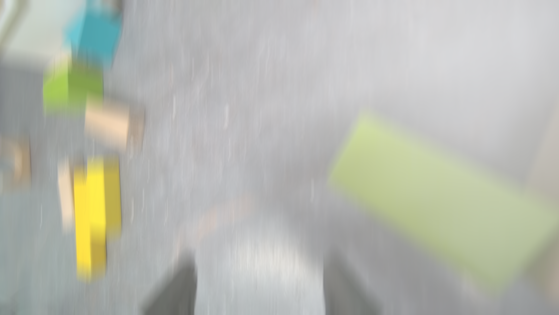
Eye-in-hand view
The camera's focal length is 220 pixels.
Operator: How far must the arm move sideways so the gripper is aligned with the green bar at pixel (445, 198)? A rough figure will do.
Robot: I'd say 6 centimetres right.
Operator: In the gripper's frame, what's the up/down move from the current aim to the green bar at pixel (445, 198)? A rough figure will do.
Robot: Looks like 4 centimetres up.
